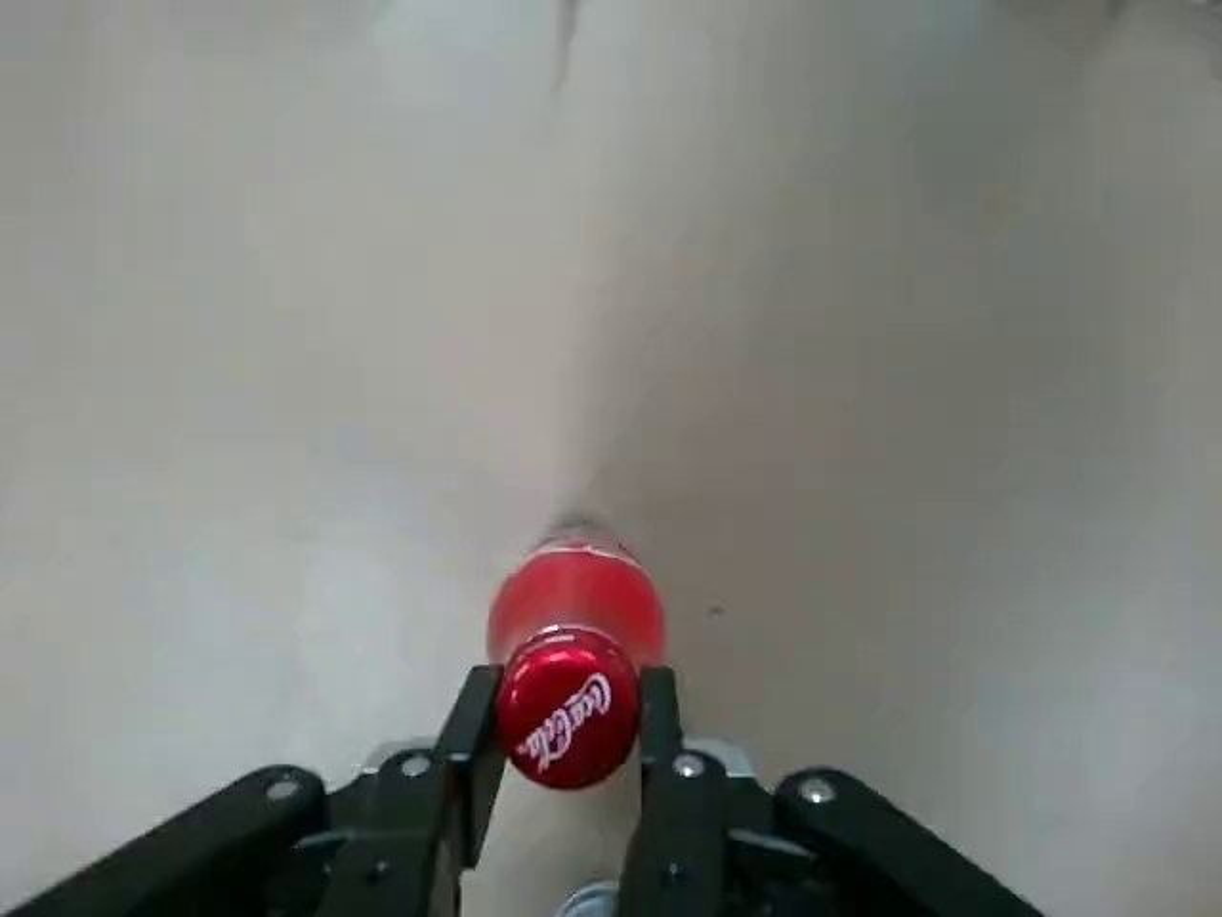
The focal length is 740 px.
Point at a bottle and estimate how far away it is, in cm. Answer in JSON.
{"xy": [554, 705], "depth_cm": 13.9}
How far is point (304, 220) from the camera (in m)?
0.322
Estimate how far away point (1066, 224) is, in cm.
32.4
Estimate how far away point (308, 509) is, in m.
0.322
